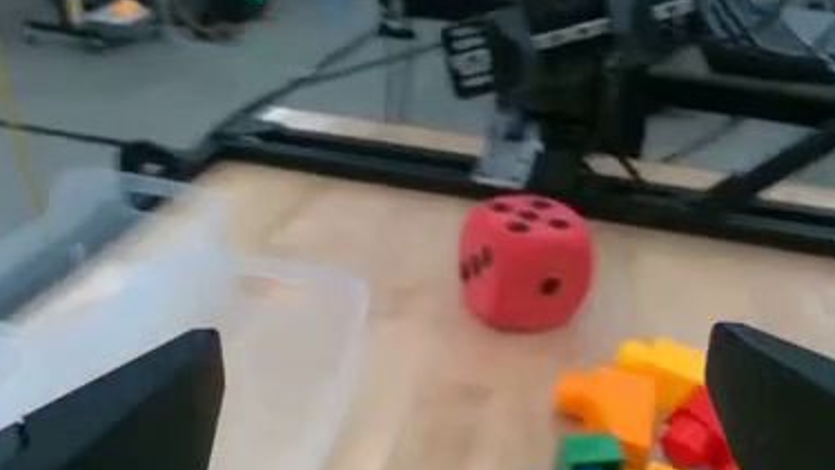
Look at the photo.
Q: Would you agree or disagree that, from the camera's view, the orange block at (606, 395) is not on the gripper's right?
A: Disagree
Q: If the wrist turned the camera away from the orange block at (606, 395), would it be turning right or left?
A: Left
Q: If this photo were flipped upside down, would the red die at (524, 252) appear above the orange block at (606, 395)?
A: No
